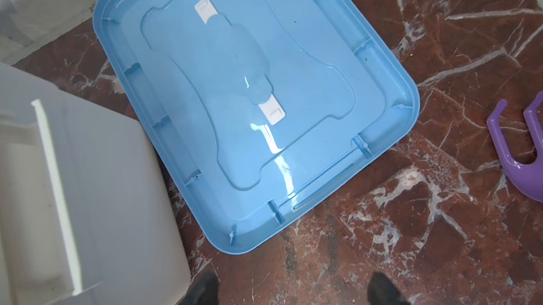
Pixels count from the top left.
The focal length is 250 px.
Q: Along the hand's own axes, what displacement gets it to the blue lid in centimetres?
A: It needs 1.5 centimeters to the left, 1.2 centimeters up and 19.6 centimeters forward.
